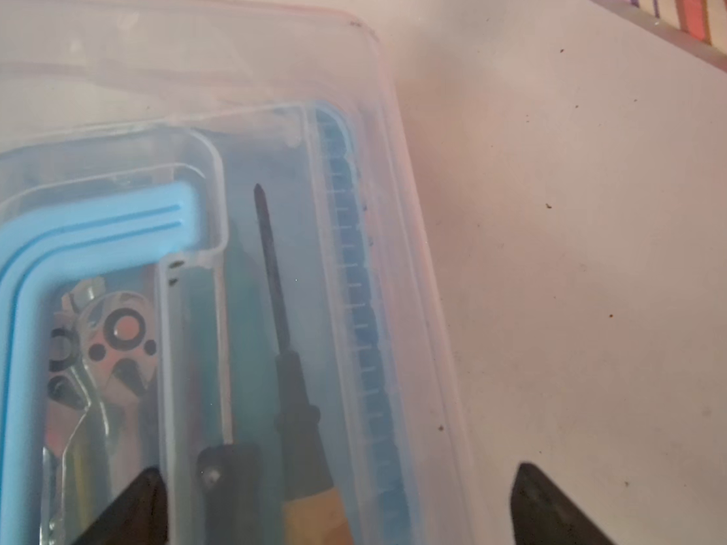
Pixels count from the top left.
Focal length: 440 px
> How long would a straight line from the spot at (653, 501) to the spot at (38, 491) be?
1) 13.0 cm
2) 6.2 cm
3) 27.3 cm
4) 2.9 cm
3
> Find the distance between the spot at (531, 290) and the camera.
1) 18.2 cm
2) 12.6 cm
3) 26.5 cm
3
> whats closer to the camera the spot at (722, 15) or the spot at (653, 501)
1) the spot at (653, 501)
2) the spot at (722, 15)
1
